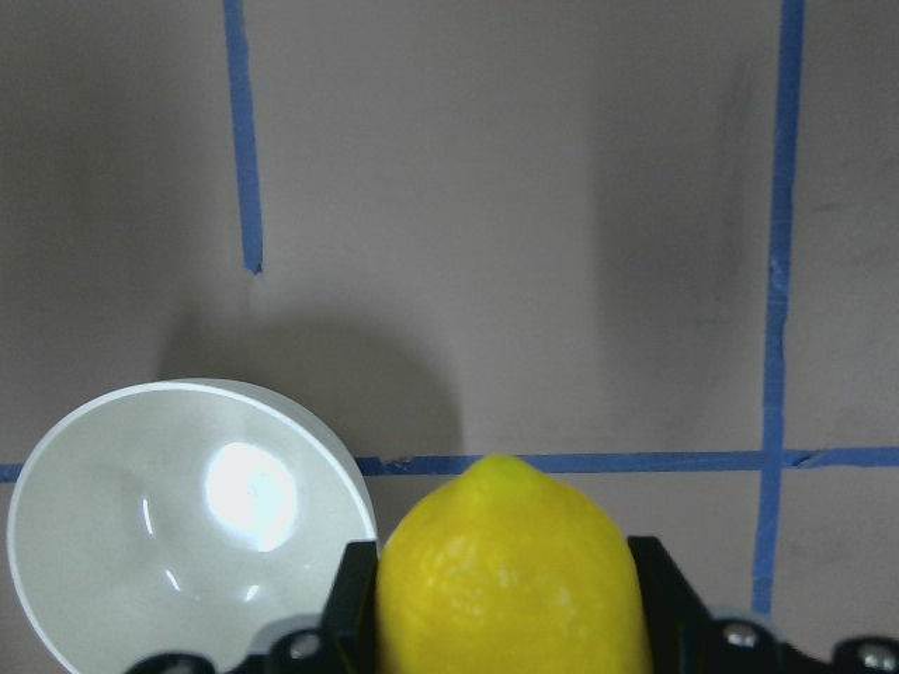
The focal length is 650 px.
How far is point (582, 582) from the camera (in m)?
0.12
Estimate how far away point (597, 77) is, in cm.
28.5
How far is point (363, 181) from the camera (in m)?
0.30
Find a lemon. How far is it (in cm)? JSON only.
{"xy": [507, 575], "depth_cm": 11.6}
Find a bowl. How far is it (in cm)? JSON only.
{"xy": [186, 513], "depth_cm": 32.4}
